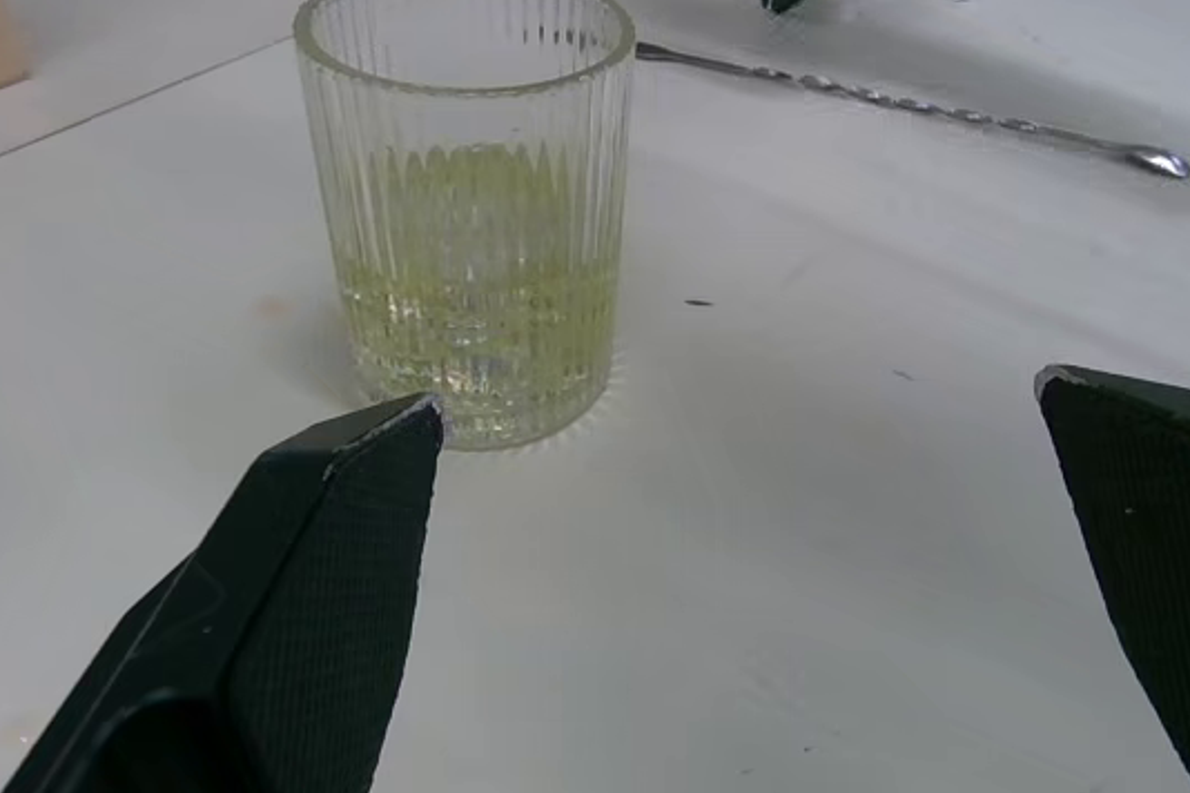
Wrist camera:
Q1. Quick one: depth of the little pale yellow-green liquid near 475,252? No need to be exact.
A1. 19 centimetres.

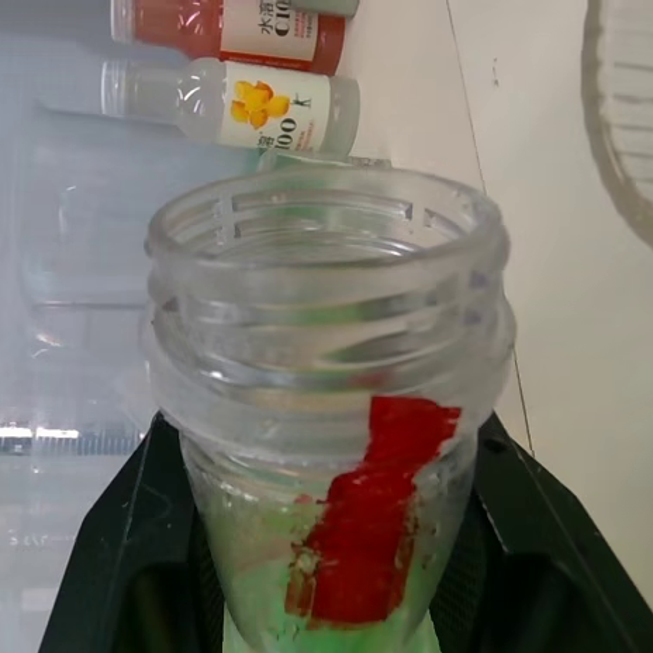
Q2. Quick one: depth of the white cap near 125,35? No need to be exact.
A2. 47 centimetres.

